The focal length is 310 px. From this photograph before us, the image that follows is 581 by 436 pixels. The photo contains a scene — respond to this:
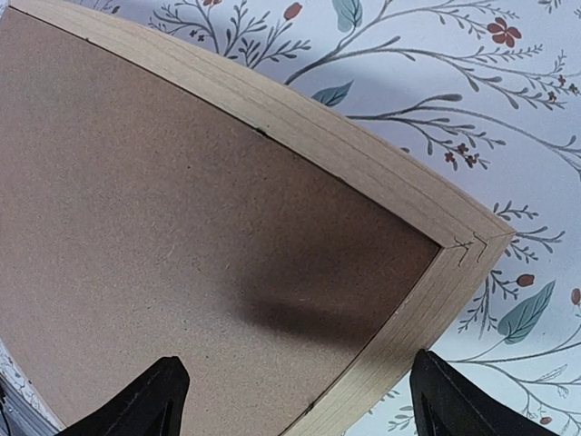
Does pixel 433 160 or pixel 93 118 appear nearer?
pixel 433 160

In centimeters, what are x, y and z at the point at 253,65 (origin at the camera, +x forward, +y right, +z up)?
(12.5, -1.7, 6.6)

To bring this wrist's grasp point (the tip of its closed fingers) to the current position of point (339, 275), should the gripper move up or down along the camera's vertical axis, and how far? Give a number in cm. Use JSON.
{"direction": "up", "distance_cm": 3.1}

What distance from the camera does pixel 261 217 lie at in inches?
4.41

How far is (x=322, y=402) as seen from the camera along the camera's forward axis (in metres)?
0.12

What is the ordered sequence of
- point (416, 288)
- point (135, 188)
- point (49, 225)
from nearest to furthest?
point (416, 288) < point (135, 188) < point (49, 225)

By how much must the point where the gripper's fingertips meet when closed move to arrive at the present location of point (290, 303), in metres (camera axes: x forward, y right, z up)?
(0.020, -0.002, 0.020)

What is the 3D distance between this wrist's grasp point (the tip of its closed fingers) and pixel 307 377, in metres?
0.03

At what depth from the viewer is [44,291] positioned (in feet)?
0.51

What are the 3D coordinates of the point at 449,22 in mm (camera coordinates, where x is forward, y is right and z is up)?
(98, 64, 79)

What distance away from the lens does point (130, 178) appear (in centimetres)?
12.4

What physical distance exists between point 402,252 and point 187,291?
87 millimetres

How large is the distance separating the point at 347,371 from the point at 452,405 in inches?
2.15

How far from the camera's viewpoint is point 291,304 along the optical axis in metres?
0.11

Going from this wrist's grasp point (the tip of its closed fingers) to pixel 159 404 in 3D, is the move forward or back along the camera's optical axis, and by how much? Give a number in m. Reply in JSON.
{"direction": "back", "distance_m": 0.020}

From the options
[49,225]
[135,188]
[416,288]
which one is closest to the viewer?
[416,288]

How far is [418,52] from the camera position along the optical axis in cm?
10.4

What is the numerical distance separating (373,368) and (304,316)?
35mm

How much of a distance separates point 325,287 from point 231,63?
0.09 m

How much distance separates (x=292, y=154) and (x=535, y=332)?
0.420 ft

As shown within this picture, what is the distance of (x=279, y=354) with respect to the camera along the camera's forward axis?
117 millimetres

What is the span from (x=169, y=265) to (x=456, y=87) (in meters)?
0.14

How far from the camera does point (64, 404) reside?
17.3cm

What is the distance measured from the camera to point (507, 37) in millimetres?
91

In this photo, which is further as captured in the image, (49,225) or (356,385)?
(49,225)

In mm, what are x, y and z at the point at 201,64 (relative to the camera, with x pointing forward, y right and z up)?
(104, -34, 57)
